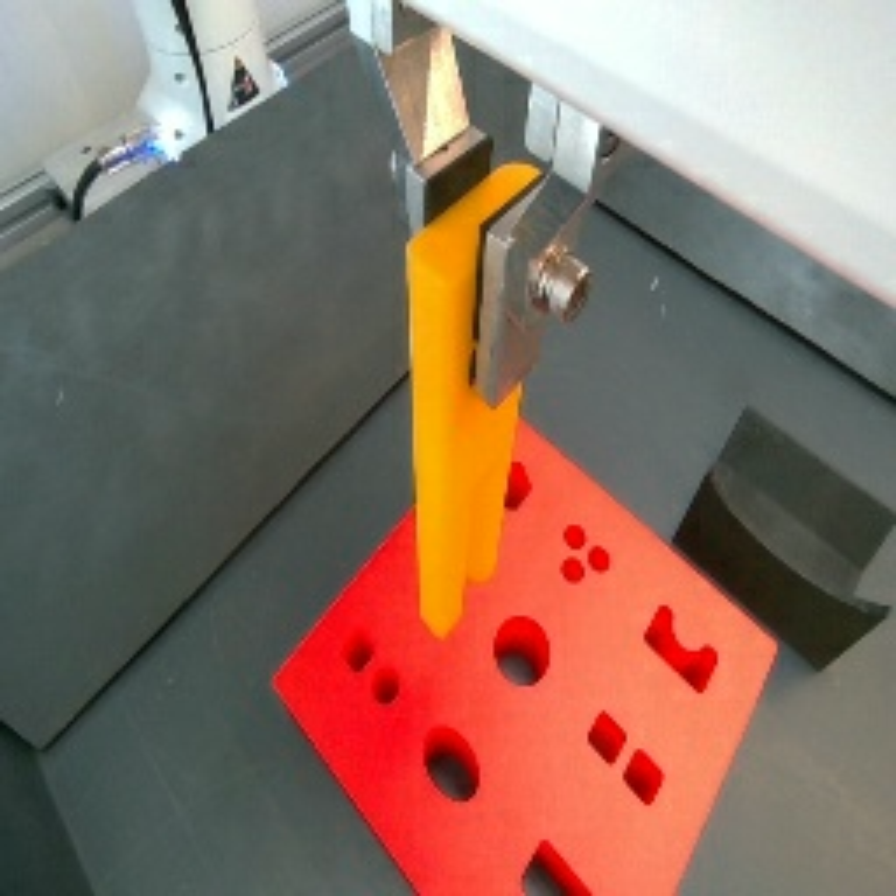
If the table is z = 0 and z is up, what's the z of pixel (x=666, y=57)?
about 355mm

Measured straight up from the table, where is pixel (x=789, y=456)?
about 29mm

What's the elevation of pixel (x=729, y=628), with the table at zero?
about 49mm

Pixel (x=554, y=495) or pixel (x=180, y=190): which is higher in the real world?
pixel (x=180, y=190)

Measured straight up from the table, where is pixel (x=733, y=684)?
about 49mm

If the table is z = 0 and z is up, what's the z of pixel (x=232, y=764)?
about 0mm

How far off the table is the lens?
about 389mm

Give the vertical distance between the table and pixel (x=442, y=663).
about 49mm

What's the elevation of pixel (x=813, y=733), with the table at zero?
about 0mm

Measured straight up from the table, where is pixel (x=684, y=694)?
about 50mm

